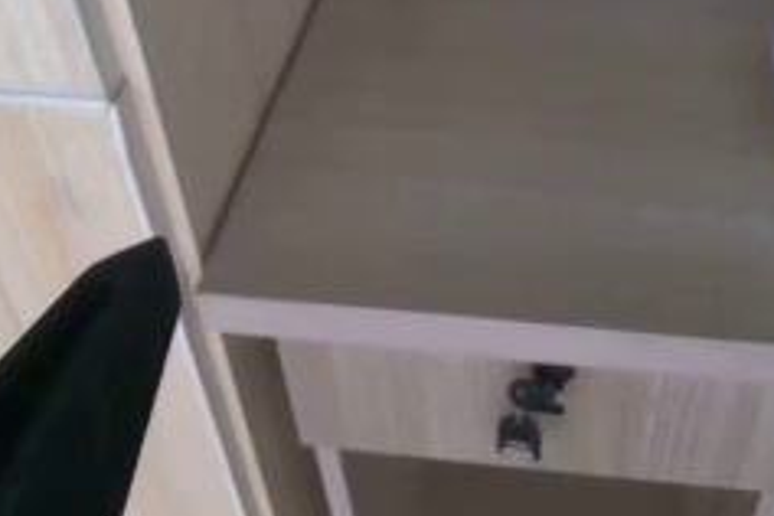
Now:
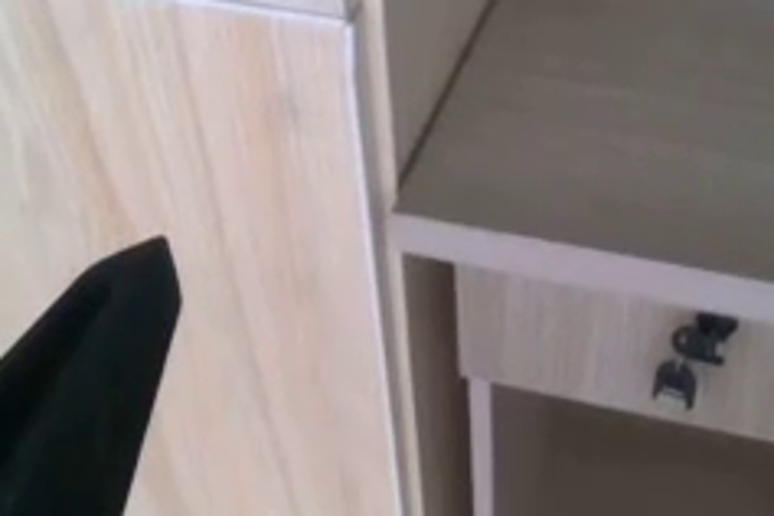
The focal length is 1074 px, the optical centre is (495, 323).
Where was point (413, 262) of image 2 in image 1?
[232, 341]
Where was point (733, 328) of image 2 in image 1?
[570, 376]
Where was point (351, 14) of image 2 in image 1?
[113, 94]
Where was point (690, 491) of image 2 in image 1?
[576, 510]
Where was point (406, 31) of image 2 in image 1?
[187, 100]
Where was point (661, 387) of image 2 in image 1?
[505, 440]
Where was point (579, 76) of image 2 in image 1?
[391, 121]
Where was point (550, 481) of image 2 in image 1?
out of view
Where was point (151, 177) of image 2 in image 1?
out of view
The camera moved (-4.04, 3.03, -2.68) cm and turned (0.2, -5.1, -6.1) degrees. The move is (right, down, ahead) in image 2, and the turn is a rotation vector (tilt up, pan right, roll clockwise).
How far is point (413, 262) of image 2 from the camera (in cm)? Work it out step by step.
In image 1: (232, 341)
Lens distortion: small
Corrected for the turn = (232, 341) rotated by (-0.2, 5.1, 6.1) degrees = (331, 322)
Disparity in x = 331 - 413 = -82 px
Pixels from centre = 331 - 495 = -164 px
Depth = (focal length * move right - pixels from centre * move ahead) / disparity = (1074 * (-4.04) - (-164) * (-2.68)) / (-82) = (-4338.96 - 439.52) / (-82) = -4778.48 / (-82) = 58.3 cm
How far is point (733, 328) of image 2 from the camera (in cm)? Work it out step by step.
In image 1: (570, 376)
Lens distortion: small
Corrected for the turn = (570, 376) rotated by (-0.2, 5.1, 6.1) degrees = (660, 393)
Disparity in x = 660 - 733 = -73 px
Pixels from centre = 660 - 495 = 165 px
Depth = (focal length * move right - pixels from centre * move ahead) / disparity = (1074 * (-4.04) - 165 * (-2.68)) / (-73) = (-4338.96 - (-442.2)) / (-73) = -3896.76 / (-73) = 53.4 cm
